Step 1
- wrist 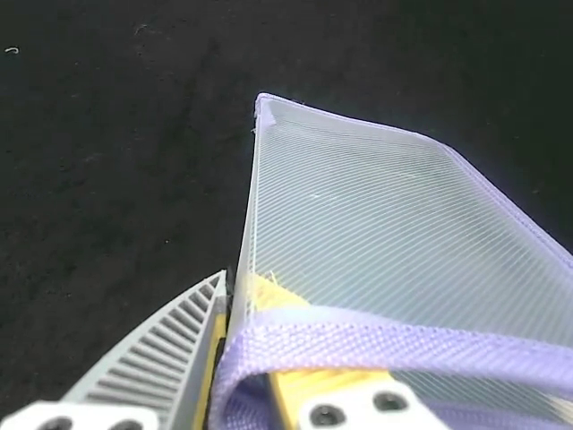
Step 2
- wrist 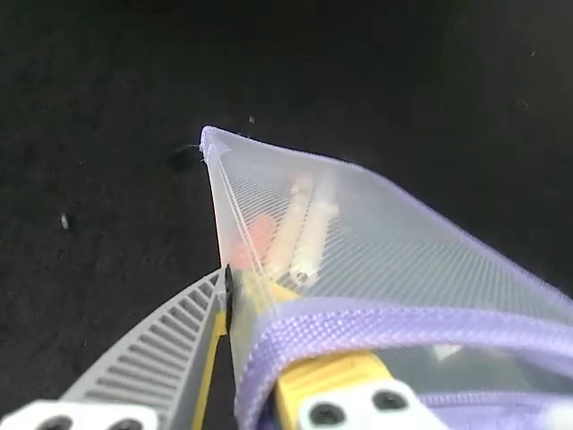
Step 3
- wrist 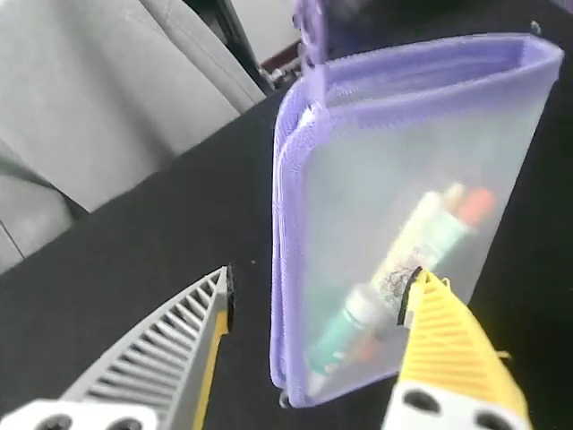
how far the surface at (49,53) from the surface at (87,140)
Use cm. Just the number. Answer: 11
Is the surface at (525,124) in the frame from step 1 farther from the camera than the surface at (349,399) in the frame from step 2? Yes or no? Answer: Yes.
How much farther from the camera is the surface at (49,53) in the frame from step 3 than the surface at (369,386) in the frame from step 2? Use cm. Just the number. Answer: 42
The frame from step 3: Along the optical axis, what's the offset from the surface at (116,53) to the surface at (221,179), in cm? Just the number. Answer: -8
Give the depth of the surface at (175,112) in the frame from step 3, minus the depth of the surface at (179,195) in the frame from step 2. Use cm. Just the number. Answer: 32
